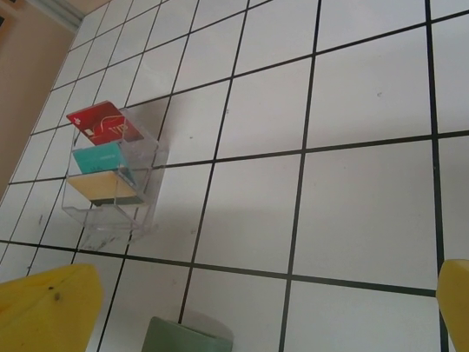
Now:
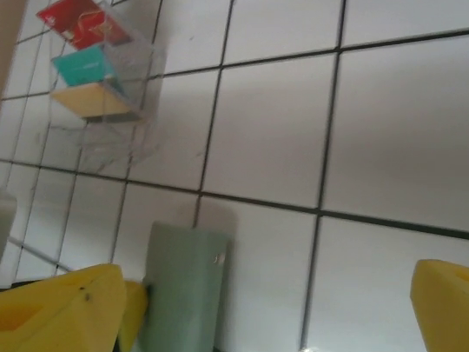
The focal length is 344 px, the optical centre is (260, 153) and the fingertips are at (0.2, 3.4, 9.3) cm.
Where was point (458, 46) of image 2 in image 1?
[384, 151]
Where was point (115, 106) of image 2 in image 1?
[125, 191]
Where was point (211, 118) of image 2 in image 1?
[204, 202]
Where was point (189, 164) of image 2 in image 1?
[184, 240]
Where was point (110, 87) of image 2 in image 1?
[122, 175]
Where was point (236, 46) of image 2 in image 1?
[227, 145]
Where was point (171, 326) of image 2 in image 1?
out of view
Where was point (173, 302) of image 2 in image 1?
out of view
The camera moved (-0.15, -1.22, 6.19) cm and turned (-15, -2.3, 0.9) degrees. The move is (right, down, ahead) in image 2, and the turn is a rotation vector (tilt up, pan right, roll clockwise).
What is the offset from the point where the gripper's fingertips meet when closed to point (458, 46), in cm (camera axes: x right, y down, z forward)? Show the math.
Same point in image 1: (384, 151)
Lens distortion: small
Without the rotation = (384, 151) rotated by (15, 2.3, -0.9) degrees = (404, 56)
Disparity in x = 404 − 458 = -54 px
Pixels from centre = 404 − 260 = 144 px
Depth = (focal length × move right − pixels from centre × move ahead) ÷ disparity = (344 × (-0.15) − 144 × 6.19) ÷ (-54) = (-51.6 − 891.36) ÷ (-54) = -942.96 ÷ (-54) = 17.5 cm
Right of the camera = (x − centre x) × depth ÷ focal length = (458 − 260) × 17.5 ÷ 344 = 10.1 cm
Down from the camera = (y − centre y) × depth ÷ focal length = (46 − 153) × 17.5 ÷ 344 = -5.4 cm
From the fingertips = (right, down, depth) − fingertips = (10.1, -5.4, 17.5) − (0.2, 3.4, 9.3) = (9.9, -8.8, 8.2) cm
Between the fingers? no
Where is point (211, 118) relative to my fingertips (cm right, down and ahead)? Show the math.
Same point in image 1: (204, 202)
Lens distortion: small
Without the rotation = (204, 202) rotated by (15, 2.3, -0.9) degrees = (218, 112)
Disparity in x = 218 − 211 = 7 px, too small to triangulate
Depth by eye ≈ 26.7 cm
Right of the camera = (x − centre x) × depth ÷ focal length = (211 − 260) × 26.7 ÷ 344 = -3.8 cm
Down from the camera = (y − centre y) × depth ÷ focal length = (118 − 153) × 26.7 ÷ 344 = -2.7 cm
From the fingertips = (right, down, depth) − fingertips = (-3.8, -2.7, 26.7) − (0.2, 3.4, 9.3) = (-4.0, -6.1, 17.4) cm
Between the fingers? no
